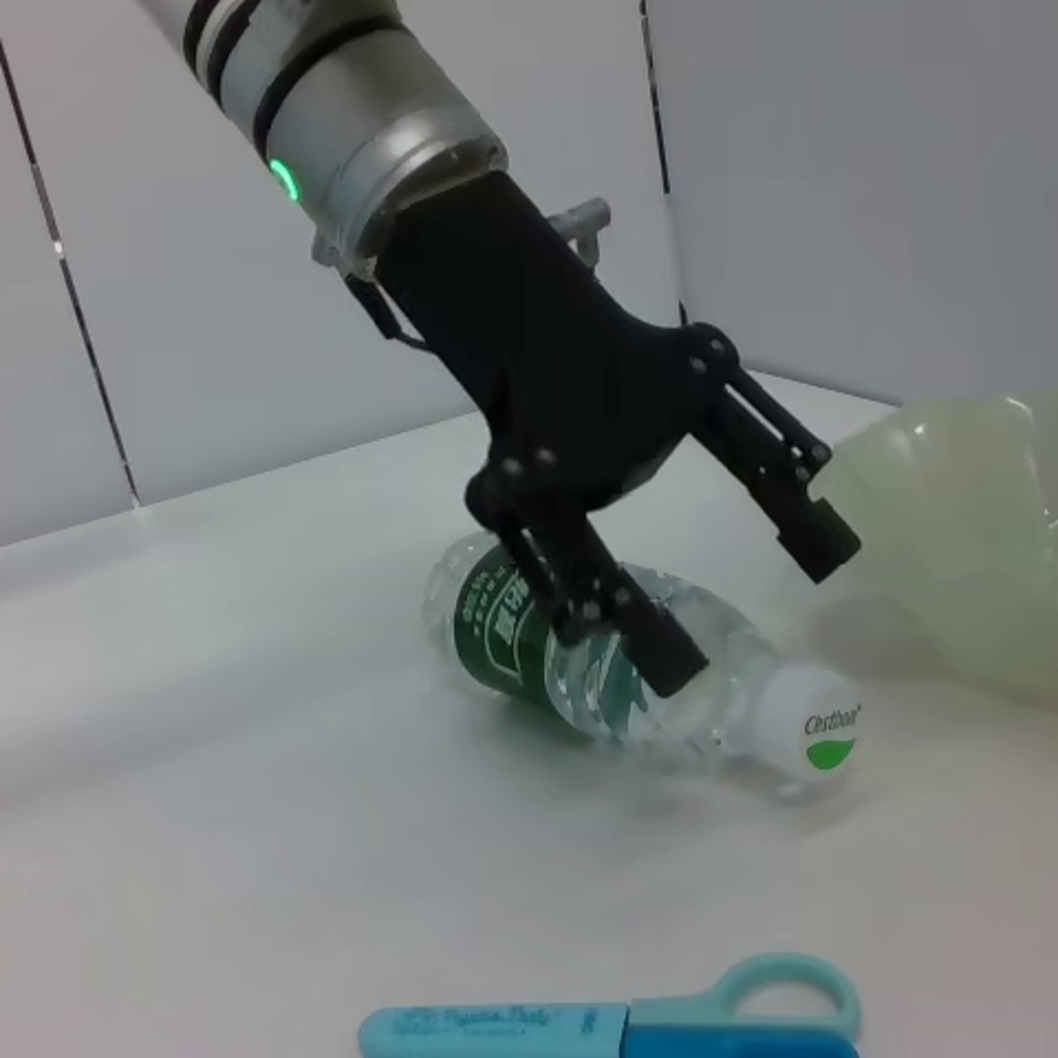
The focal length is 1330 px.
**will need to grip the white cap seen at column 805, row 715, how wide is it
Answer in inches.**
1.2 in.

